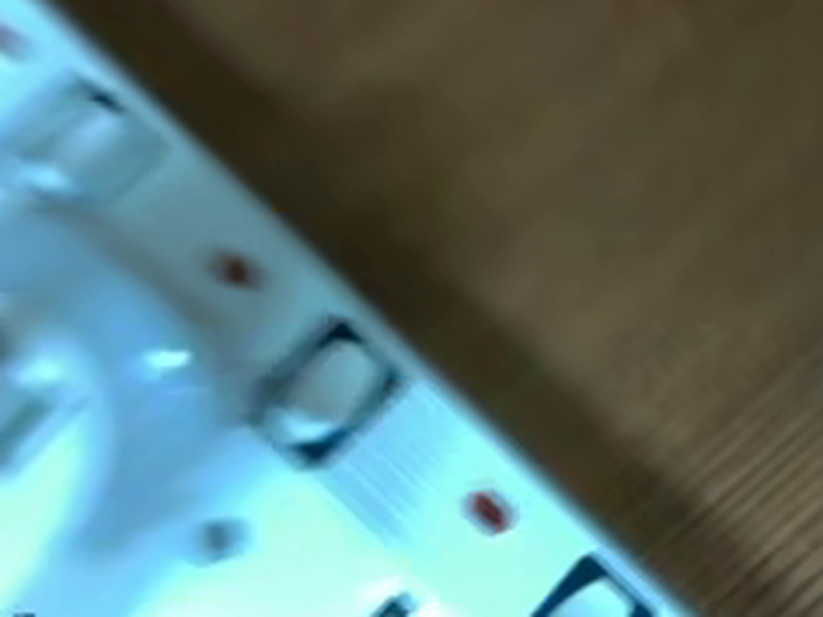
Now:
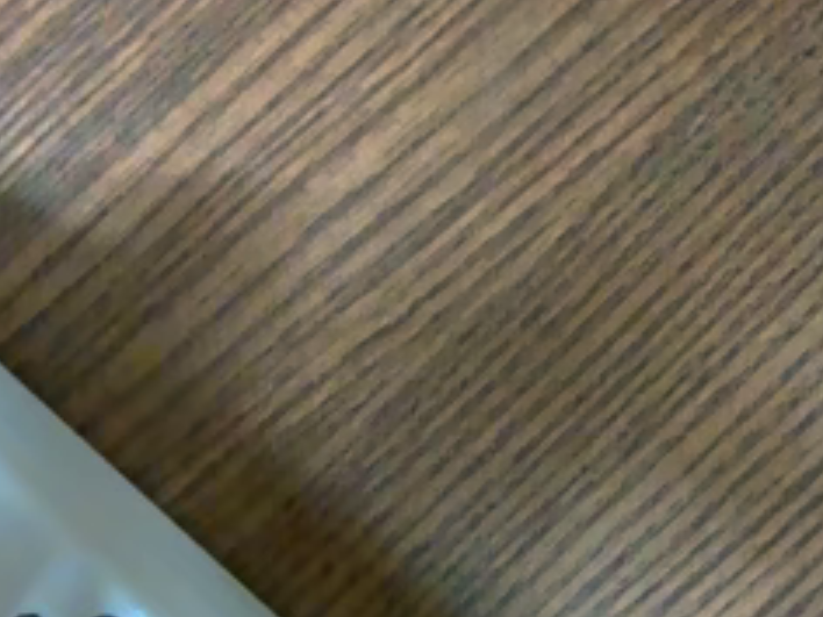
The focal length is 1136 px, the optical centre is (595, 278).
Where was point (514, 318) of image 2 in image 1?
[577, 172]
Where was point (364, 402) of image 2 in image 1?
[483, 222]
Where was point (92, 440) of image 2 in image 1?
[310, 244]
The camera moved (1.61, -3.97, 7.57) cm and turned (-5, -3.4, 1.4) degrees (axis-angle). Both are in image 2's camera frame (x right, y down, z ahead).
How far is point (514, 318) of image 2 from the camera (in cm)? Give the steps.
In image 1: (577, 172)
Lens distortion: small
Corrected for the turn = (577, 172) rotated by (5, 3.4, -1.4) degrees = (641, 70)
Shift in y = 70 - 318 = -248 px
Pixels from centre = 70 - 278 = -208 px
Depth = (focal length · move down - pixels from centre · move ahead) / shift = (1136 · (-3.97) - (-208) · 7.57) / (-248) = (-4509.92 - (-1574.56)) / (-248) = -2935.36 / (-248) = 11.8 cm
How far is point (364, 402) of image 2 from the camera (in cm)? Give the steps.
In image 1: (483, 222)
Lens distortion: small
Corrected for the turn = (483, 222) rotated by (5, 3.4, -1.4) degrees = (548, 124)
Shift in y = 124 - 402 = -278 px
Pixels from centre = 124 - 278 = -154 px
Depth = (focal length · move down - pixels from centre · move ahead) / shift = (1136 · (-3.97) - (-154) · 7.57) / (-278) = (-4509.92 - (-1165.78)) / (-278) = -3344.14 / (-278) = 12.0 cm
